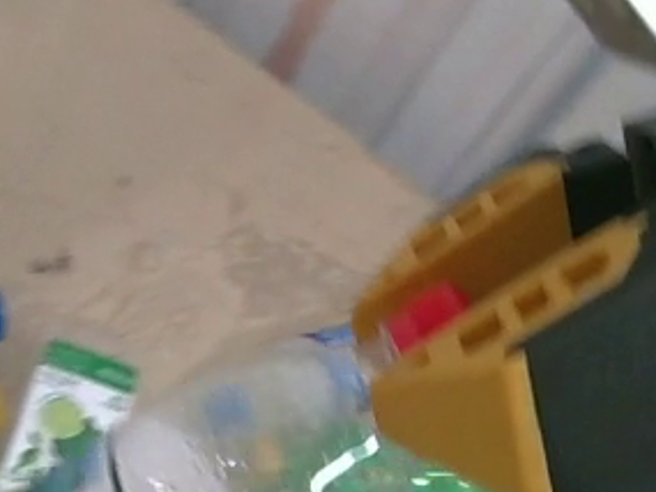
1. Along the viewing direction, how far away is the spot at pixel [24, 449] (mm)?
About 425 mm
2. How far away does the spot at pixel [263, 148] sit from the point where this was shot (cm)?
About 72.8 cm
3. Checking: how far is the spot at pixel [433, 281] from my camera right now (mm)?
About 232 mm
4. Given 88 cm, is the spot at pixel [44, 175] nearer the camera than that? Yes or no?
Yes
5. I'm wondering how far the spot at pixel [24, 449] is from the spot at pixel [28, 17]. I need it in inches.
About 16.2 in
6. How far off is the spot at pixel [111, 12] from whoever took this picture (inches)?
About 29.9 in
